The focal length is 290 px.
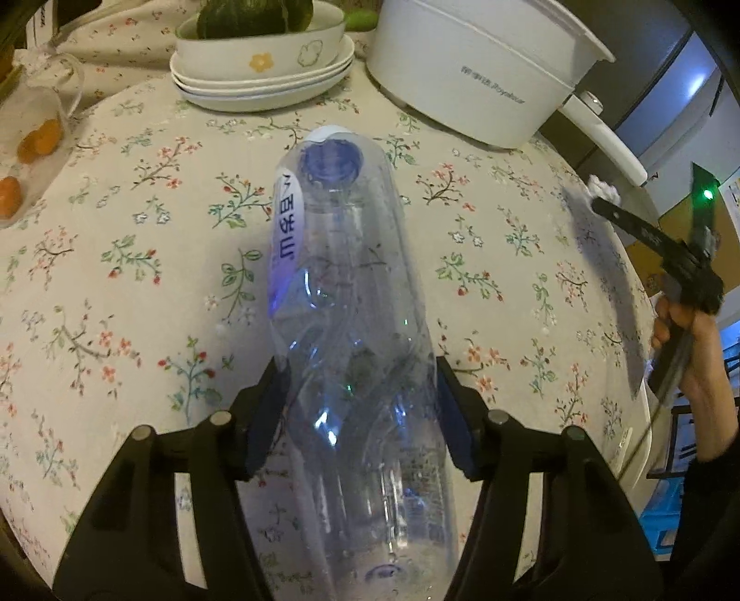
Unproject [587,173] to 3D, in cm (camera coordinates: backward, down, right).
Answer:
(-37.1, -22.4, 43.5)

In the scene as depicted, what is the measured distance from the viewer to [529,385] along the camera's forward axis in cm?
15.6

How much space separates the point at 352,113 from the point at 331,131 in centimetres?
10.5

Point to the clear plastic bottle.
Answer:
(351,287)

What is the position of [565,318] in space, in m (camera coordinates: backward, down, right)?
(-0.187, 0.022, 0.170)

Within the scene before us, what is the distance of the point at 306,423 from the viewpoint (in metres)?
0.088

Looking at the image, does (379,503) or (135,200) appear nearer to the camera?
(379,503)

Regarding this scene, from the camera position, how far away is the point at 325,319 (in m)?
0.099

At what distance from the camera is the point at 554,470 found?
5.6 cm

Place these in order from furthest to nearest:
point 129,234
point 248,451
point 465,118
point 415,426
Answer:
1. point 465,118
2. point 129,234
3. point 415,426
4. point 248,451

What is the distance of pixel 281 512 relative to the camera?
103 mm

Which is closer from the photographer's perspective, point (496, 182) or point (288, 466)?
point (288, 466)

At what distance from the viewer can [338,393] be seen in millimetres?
89

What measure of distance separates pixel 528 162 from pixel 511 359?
0.808 feet

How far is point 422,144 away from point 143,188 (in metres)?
0.222

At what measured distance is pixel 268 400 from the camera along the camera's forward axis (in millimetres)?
88

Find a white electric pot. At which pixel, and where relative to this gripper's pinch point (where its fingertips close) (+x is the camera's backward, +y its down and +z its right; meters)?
[467,69], offset (-0.033, -0.213, 0.089)

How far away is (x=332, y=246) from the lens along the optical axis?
0.356 feet
